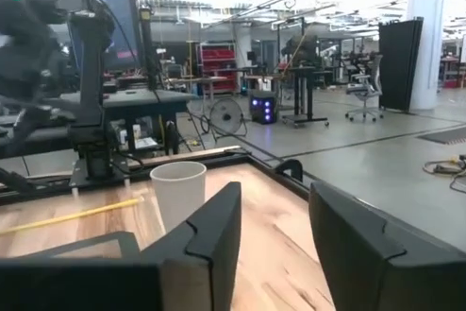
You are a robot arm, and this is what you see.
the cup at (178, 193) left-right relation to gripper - left
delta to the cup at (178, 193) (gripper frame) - 10.6 cm to the left, 16.0 cm down, 27.7 cm forward
